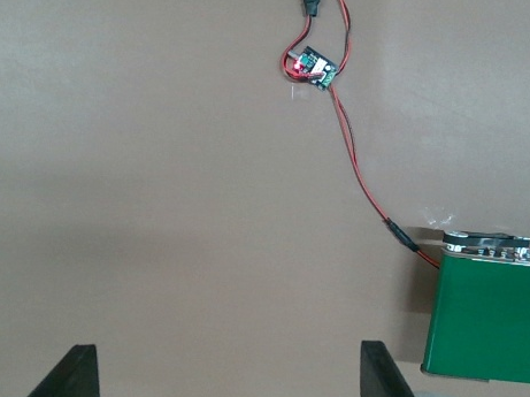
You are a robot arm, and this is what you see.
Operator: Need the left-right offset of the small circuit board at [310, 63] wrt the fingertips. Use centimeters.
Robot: right: 7.3
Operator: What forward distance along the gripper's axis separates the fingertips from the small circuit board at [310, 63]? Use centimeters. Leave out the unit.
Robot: 40.6
